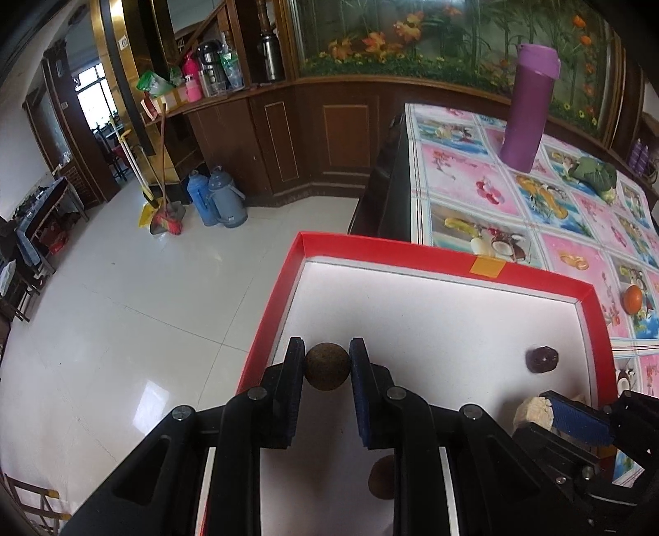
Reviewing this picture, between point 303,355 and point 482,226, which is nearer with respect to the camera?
point 303,355

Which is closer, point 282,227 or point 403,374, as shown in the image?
point 403,374

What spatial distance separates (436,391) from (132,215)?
263.3 centimetres

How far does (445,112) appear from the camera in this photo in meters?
0.41

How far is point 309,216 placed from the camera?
1.44 m

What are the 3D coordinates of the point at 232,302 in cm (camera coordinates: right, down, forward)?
(-44.8, 11.0, 114.7)

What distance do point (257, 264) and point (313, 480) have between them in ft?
4.05

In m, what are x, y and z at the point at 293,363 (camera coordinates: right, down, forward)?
(-0.014, 0.034, 0.099)

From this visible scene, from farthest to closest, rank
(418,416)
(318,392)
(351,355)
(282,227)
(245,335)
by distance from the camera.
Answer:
(282,227), (245,335), (318,392), (351,355), (418,416)

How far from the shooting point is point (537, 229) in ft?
0.70

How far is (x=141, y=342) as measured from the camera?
104.3cm

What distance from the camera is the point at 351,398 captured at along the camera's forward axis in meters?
0.13

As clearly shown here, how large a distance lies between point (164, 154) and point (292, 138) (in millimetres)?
977

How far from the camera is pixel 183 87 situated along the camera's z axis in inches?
40.28

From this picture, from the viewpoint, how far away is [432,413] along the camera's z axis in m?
0.07

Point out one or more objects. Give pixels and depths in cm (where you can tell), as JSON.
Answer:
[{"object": "desk", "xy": [466, 182], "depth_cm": 26.6}, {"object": "round brown fruit", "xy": [328, 366], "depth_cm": 10.9}, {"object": "purple bottle", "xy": [529, 107]}]

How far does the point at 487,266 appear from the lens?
6.04 inches

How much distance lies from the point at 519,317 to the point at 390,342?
0.11 m
